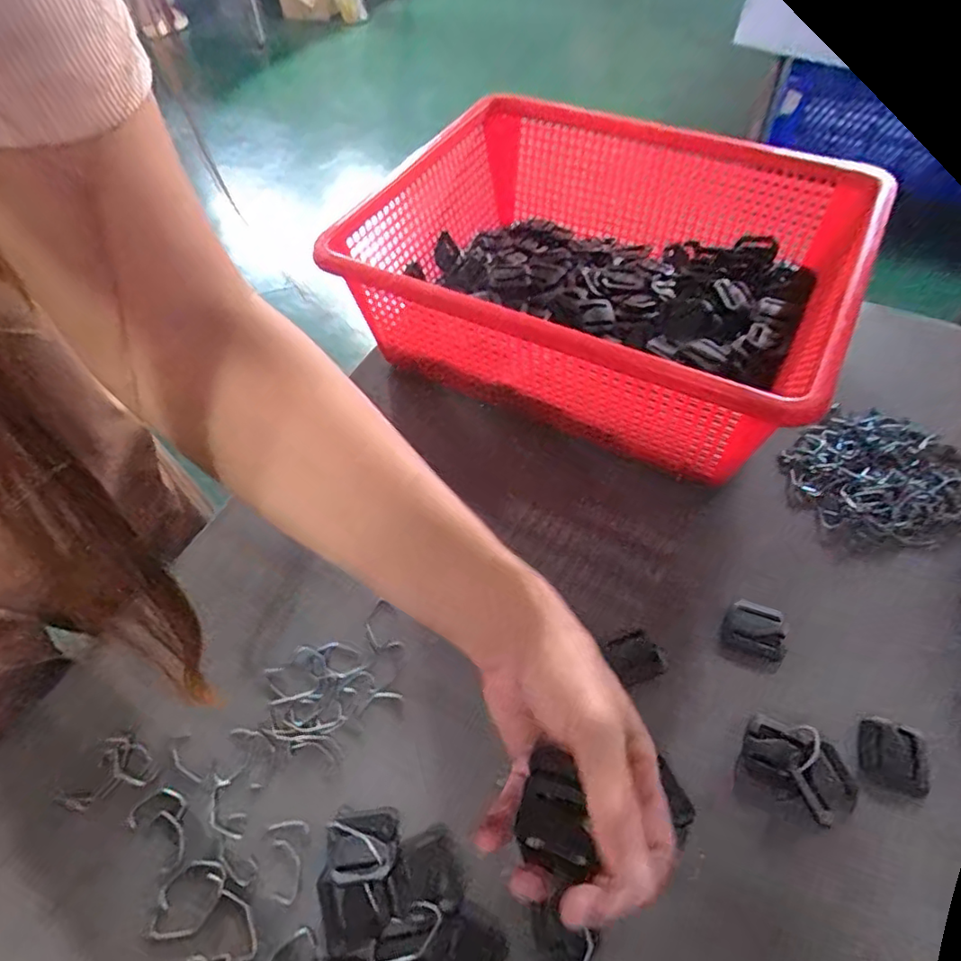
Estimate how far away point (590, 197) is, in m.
0.470
